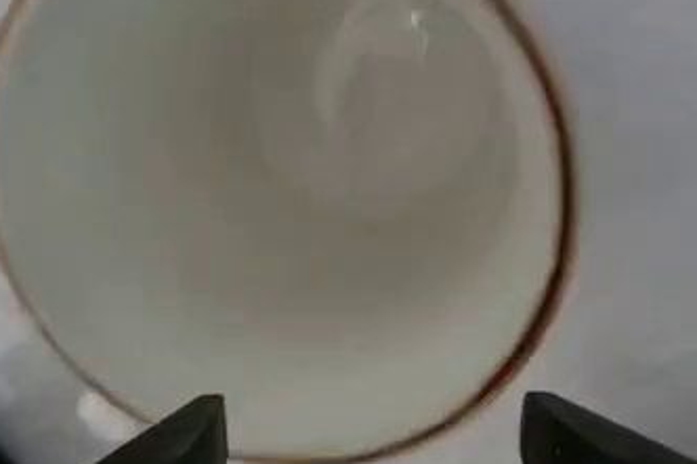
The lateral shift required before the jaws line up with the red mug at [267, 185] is 2.5 cm left.
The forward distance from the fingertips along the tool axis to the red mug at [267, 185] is 11.2 cm.
